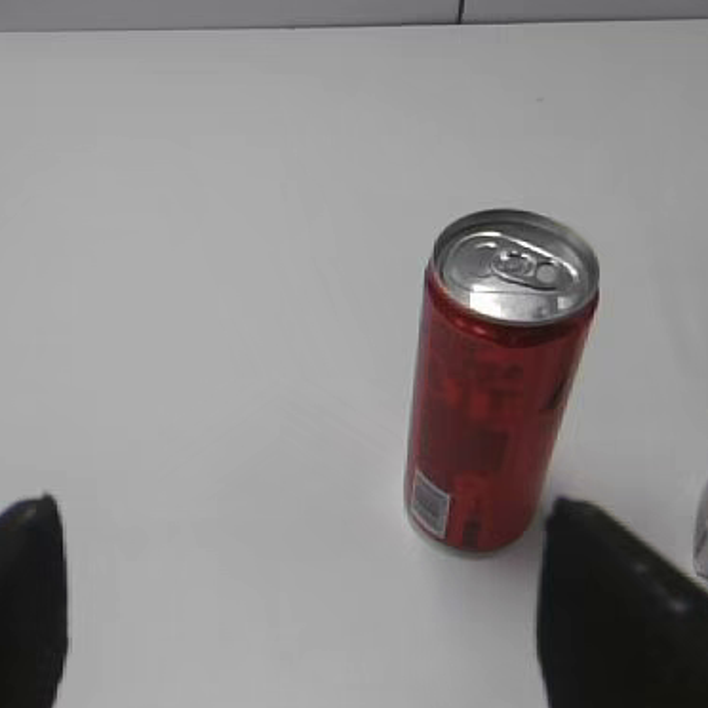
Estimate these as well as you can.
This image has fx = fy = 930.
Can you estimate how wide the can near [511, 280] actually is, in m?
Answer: The true width of the can near [511, 280] is 0.050 m.
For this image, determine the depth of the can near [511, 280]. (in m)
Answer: Seen from the camera, the can near [511, 280] lies at a depth of 0.293 m.
